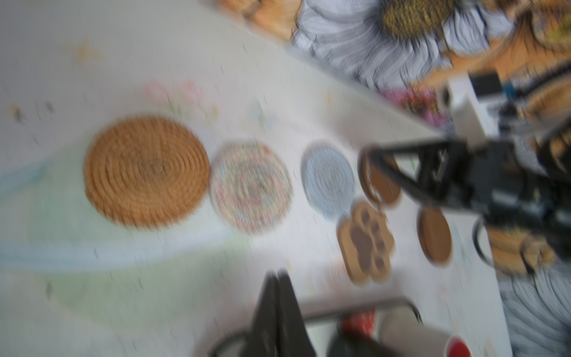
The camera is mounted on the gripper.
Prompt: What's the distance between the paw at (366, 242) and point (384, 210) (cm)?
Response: Around 8.2 centimetres.

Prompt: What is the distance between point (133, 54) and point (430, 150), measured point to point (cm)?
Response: Around 34.2 centimetres.

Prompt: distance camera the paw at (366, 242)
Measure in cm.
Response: Around 32.0 centimetres.

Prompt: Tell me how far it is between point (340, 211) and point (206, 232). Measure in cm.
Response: Around 19.6 centimetres.

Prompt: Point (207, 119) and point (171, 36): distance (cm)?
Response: Around 10.5 centimetres.

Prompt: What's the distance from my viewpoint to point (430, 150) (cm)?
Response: Around 22.1 centimetres.

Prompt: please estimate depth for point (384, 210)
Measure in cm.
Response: Around 36.8 centimetres.

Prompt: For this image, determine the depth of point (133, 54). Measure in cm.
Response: Around 22.0 centimetres.

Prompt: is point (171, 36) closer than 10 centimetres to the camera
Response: No.

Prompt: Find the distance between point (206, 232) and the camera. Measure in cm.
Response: Around 21.7 centimetres.

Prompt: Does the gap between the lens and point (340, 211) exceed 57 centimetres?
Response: No.

